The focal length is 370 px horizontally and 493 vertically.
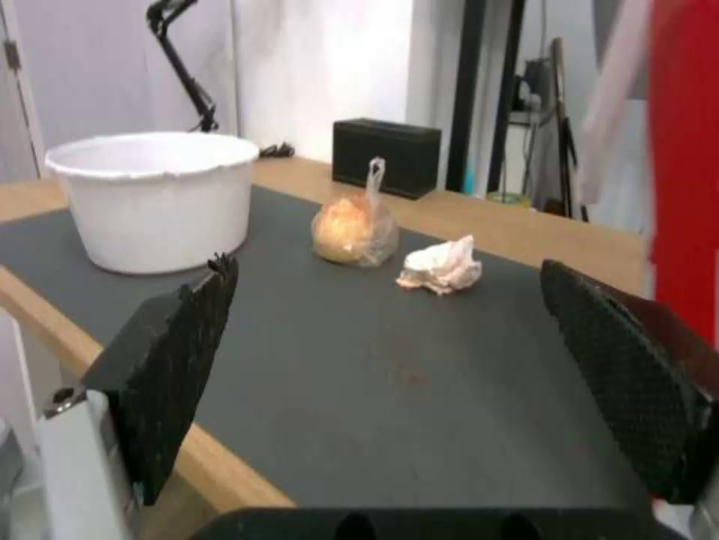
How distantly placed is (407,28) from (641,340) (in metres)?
0.796

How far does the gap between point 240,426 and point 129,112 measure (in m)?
1.137

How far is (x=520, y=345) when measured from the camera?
0.357 metres

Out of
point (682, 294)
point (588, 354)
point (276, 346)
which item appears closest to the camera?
point (588, 354)

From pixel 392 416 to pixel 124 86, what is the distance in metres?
1.192

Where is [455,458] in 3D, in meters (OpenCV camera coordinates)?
(0.066, 0.097, 0.251)

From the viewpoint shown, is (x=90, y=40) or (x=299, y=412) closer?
(x=299, y=412)

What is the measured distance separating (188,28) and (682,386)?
1.255 metres

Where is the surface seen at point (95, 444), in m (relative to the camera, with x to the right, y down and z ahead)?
(-0.045, 0.022, 0.061)

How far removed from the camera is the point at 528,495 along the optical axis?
0.760ft

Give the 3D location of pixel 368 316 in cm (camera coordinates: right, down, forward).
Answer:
(0.9, 3.5, 37.8)

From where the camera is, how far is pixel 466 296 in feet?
1.386

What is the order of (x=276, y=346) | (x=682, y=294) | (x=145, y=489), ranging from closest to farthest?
1. (x=145, y=489)
2. (x=682, y=294)
3. (x=276, y=346)

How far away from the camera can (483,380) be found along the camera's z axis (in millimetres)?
314

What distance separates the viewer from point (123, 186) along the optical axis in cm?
36.3

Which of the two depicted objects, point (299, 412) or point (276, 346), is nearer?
point (299, 412)

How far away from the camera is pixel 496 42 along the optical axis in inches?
45.19

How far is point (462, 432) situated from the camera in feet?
0.882

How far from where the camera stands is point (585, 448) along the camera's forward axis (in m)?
0.262

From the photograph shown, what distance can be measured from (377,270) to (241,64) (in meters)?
0.810

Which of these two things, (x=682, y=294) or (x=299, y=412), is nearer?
(x=682, y=294)

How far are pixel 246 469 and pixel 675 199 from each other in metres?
0.272

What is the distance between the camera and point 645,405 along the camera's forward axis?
7.9 cm
